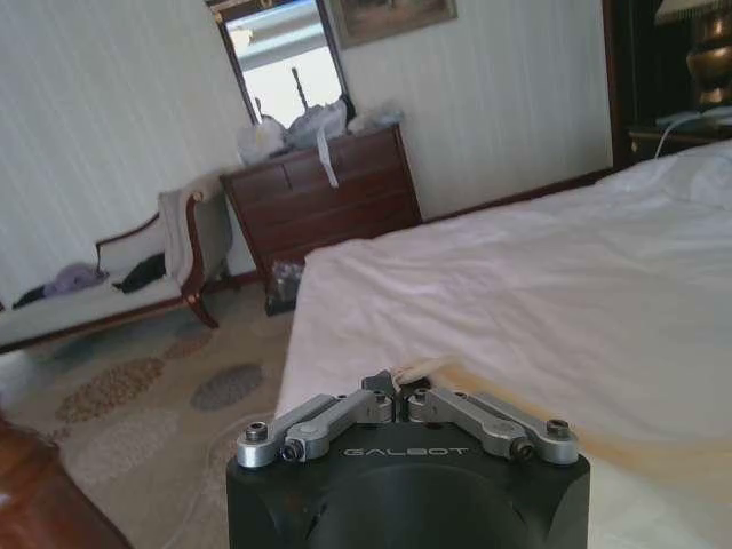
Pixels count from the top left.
The depth of the point at (181, 20) is 2.94 m.
By my estimate, the point at (71, 384) is 2.69 m from the camera.
In this photo, of the point at (53, 33) and the point at (548, 303), the one closer to the camera is the point at (548, 303).
The camera sees the point at (651, 33) at a depth of 2.91 m.
